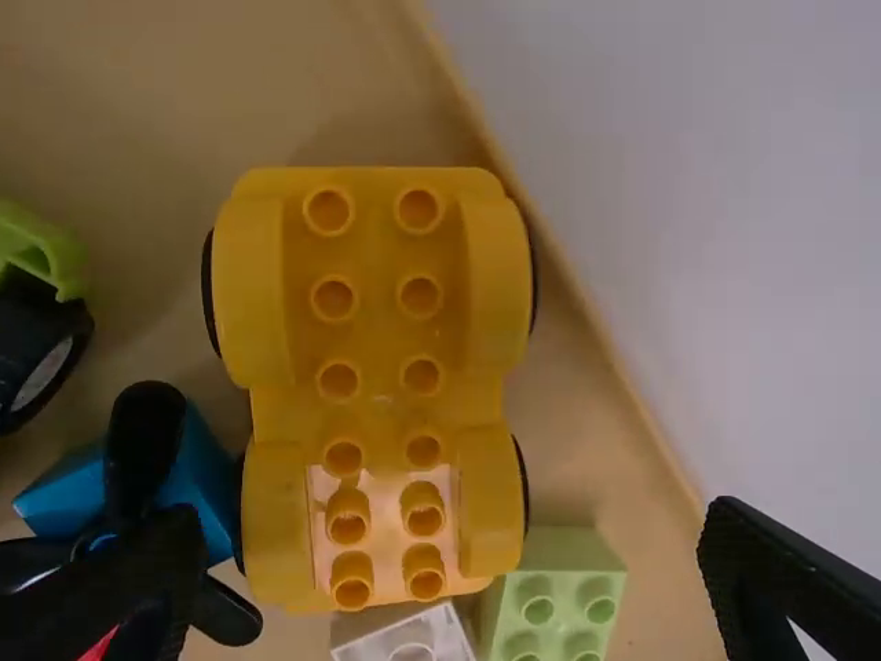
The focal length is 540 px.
**For the blue block near [201, 477], what's the left/right correction for the gripper? A rough figure will do.**
left by 5 centimeters

